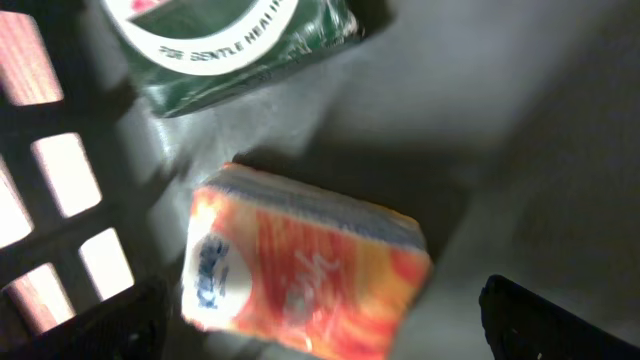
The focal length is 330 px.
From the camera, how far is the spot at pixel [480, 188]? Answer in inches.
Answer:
It's 4.3 inches away.
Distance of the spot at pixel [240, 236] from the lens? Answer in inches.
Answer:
Maybe 3.8 inches.
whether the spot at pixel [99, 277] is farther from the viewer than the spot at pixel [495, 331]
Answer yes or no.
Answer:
Yes.
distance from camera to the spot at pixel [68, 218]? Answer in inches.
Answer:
That's 4.1 inches.
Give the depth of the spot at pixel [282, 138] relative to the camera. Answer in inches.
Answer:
Maybe 4.5 inches.
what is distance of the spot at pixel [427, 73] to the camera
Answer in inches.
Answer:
Maybe 3.9 inches.
